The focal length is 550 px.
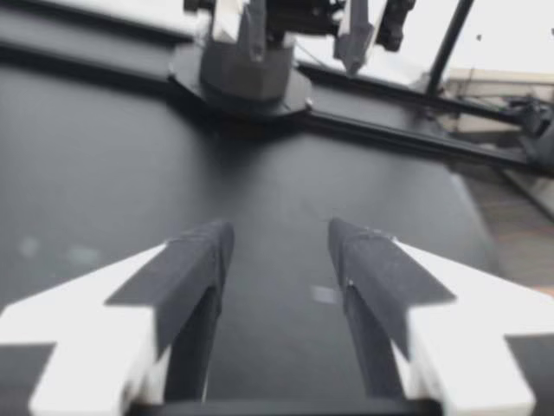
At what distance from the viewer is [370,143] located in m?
0.782

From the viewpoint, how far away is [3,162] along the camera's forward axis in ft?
1.832

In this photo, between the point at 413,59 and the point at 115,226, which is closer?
the point at 115,226

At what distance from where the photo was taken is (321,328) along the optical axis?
48.1 cm

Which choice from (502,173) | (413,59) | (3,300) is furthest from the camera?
(413,59)

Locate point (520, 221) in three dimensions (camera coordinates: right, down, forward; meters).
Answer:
(0.290, 0.021, 0.708)

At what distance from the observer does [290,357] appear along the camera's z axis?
0.449m

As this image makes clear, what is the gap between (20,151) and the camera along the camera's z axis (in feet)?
1.903

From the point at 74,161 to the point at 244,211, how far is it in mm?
189

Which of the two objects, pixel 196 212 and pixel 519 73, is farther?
pixel 519 73

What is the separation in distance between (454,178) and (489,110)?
269 mm

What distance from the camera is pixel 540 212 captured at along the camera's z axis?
29.04 inches

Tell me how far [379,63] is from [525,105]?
278 millimetres

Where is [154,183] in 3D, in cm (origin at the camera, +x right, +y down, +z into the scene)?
(-14.9, -2.3, 59.0)

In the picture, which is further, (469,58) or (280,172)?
(469,58)

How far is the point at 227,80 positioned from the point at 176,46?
0.212 meters

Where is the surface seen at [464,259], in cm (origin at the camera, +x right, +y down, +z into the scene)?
(18.8, 6.1, 61.1)

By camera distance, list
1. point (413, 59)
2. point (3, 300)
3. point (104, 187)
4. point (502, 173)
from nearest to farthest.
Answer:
point (3, 300), point (104, 187), point (502, 173), point (413, 59)

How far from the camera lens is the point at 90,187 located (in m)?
0.560

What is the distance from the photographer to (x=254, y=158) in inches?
26.67

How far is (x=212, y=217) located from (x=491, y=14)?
1.004 metres

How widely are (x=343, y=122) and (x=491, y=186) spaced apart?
22.4 centimetres

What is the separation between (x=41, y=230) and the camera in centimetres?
49.7
